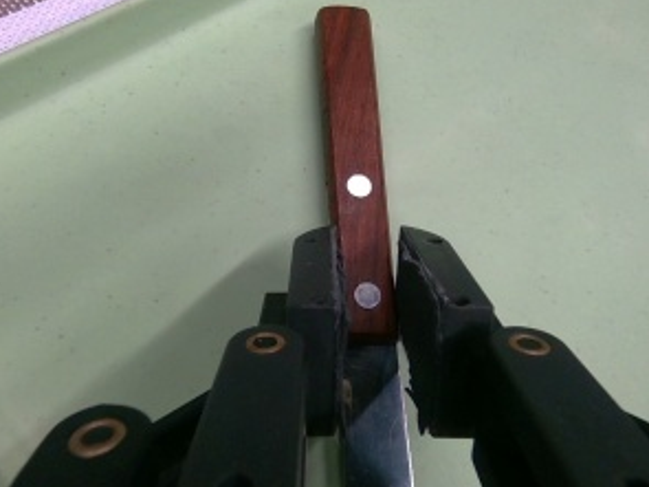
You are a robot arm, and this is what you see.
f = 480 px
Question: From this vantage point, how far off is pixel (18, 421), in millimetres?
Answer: 92 millimetres

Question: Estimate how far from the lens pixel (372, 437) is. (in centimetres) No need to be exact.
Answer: 9 centimetres

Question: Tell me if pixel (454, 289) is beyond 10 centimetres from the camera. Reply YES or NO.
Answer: NO

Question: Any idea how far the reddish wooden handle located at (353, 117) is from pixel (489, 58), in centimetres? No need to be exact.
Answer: 8 centimetres

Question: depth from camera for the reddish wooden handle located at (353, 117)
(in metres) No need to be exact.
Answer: 0.11 metres

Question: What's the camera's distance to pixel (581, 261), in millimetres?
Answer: 137 millimetres

